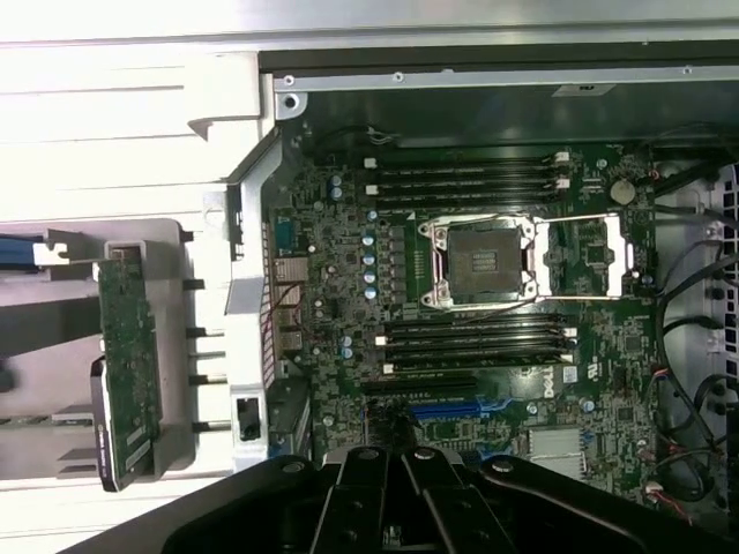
- Determine whether the spot at 49,356 is positioned farther from the camera than the spot at 544,50.
[a] No
[b] Yes
- [b] Yes
- Measure the spot at 621,382 to the spot at 49,356, straight line.
[a] 70.5 centimeters
[b] 46.5 centimeters
- [b] 46.5 centimeters
- Who's farther from the camera here, the spot at 508,480 or the spot at 396,253?
[a] the spot at 396,253
[b] the spot at 508,480
- [a] the spot at 396,253
- the depth at the spot at 736,278?
[a] 18.7 centimeters
[b] 35.1 centimeters
- [b] 35.1 centimeters
- Using depth, how far is the spot at 544,50 from the spot at 736,278?
[a] 27.1 centimeters
[b] 14.8 centimeters
- [a] 27.1 centimeters
- Find the distance between the spot at 621,382 and the camera.
[a] 36.6 centimeters
[b] 19.9 centimeters
[c] 10.8 centimeters
- [a] 36.6 centimeters
- The spot at 82,492 is how far from the camera?
[a] 86.8 centimeters
[b] 37.5 centimeters
[c] 57.0 centimeters
- [b] 37.5 centimeters
